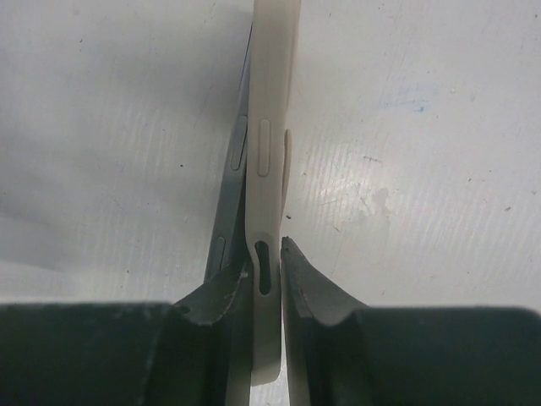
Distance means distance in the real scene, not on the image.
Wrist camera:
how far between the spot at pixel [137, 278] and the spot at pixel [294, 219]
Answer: 9.7 cm
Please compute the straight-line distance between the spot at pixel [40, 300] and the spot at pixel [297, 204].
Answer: 16.0 cm
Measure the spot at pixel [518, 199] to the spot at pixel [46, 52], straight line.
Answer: 26.5 cm
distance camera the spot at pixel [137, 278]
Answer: 18.9 cm
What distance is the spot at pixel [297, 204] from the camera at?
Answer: 18.3 cm
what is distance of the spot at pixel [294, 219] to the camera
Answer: 18.5 cm
